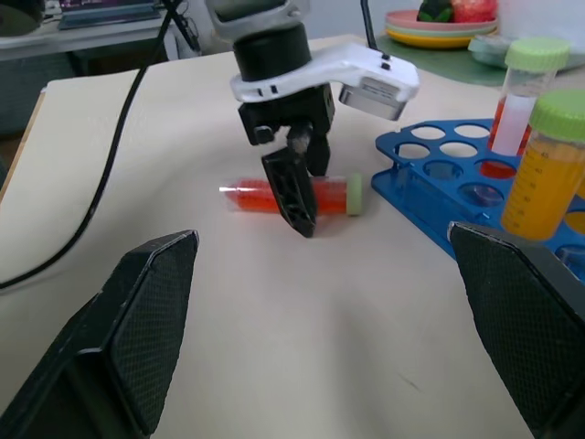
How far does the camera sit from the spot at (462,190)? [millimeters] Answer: It's about 247 mm away.
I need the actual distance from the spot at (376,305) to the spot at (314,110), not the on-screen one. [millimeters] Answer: About 132 mm.
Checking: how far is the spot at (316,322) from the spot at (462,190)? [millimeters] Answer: ~135 mm
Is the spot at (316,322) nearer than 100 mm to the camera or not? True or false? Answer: false
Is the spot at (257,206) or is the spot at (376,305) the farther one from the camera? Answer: I'd go with the spot at (257,206).
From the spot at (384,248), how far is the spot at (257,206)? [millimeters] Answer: roughly 102 mm
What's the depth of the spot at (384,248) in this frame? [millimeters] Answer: Close to 255 mm.
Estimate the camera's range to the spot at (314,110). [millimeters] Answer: Estimated at 242 mm.
